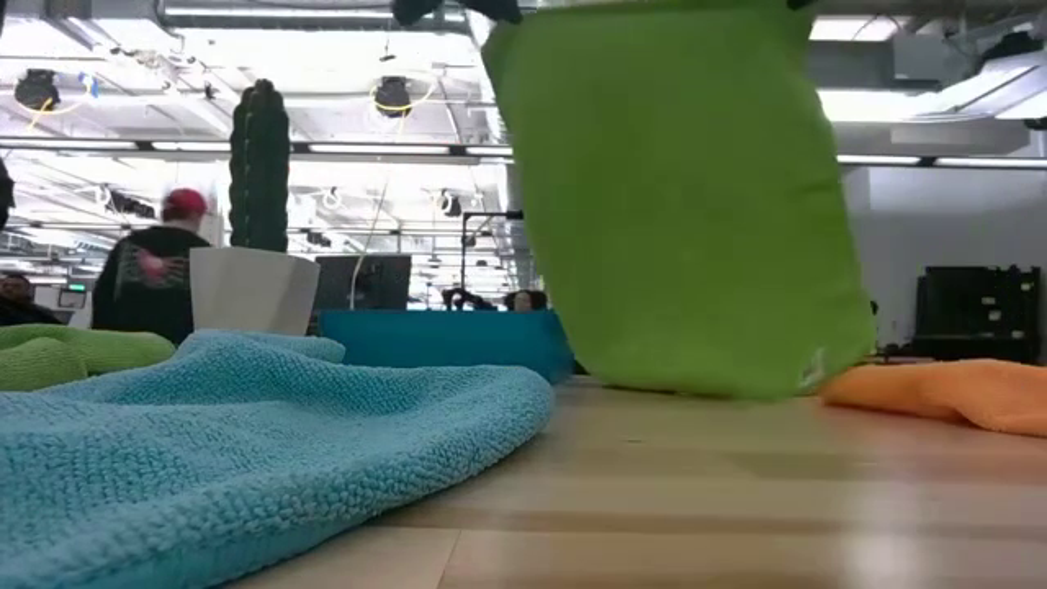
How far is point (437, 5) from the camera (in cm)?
53.4
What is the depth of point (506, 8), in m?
0.455
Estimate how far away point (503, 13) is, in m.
0.458
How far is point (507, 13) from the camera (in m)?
0.457
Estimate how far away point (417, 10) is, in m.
0.519
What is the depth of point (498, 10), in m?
0.457
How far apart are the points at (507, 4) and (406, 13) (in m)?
0.104
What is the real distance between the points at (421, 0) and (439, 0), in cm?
3.1
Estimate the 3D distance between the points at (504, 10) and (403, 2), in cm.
10.4
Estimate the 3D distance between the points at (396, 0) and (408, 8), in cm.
1.4
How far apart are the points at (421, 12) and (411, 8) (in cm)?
3.5
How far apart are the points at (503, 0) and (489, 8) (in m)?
0.013
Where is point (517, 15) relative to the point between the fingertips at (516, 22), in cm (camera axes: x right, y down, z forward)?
0.1, -0.4, -0.4
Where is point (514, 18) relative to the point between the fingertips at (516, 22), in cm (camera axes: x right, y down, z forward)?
-0.1, 0.0, -0.6
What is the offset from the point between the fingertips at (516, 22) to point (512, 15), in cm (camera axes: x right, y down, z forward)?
-0.3, -0.2, -0.7
